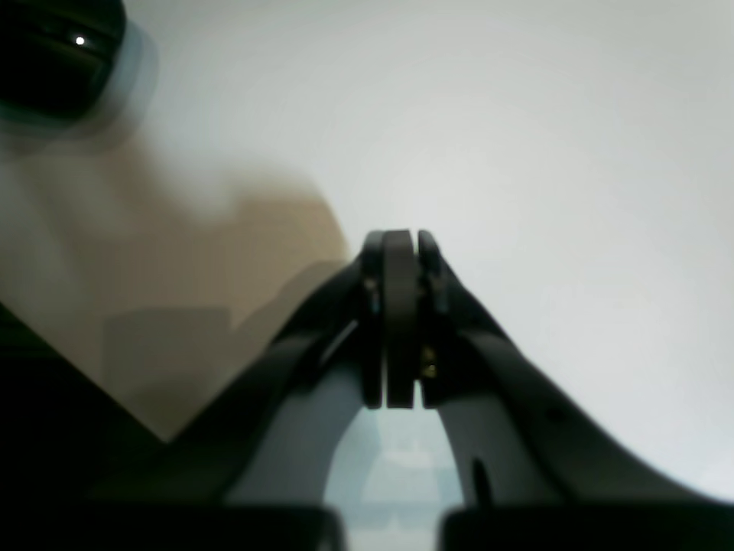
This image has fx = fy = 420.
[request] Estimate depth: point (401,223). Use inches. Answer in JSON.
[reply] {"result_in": 6.4}
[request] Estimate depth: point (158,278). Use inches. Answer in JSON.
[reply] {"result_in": 6.9}
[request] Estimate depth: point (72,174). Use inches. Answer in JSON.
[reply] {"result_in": 7.5}
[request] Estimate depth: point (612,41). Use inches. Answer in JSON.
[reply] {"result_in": 6.2}
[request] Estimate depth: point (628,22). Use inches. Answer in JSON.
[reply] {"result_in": 6.2}
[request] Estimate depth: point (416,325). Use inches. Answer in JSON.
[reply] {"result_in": 3.6}
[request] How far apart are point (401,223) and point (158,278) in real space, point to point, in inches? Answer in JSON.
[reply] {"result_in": 4.0}
